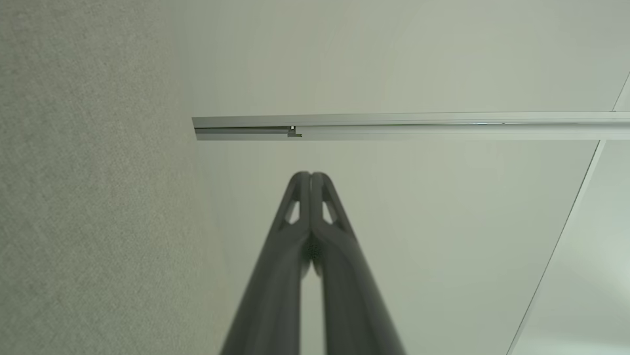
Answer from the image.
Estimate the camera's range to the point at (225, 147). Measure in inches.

About 31.2 in

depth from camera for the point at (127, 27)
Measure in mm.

About 273 mm

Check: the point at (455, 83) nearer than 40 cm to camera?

No

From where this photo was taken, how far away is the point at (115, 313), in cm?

About 24.9 cm

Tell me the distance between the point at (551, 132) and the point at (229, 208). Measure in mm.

About 842 mm

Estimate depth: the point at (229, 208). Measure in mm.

About 877 mm

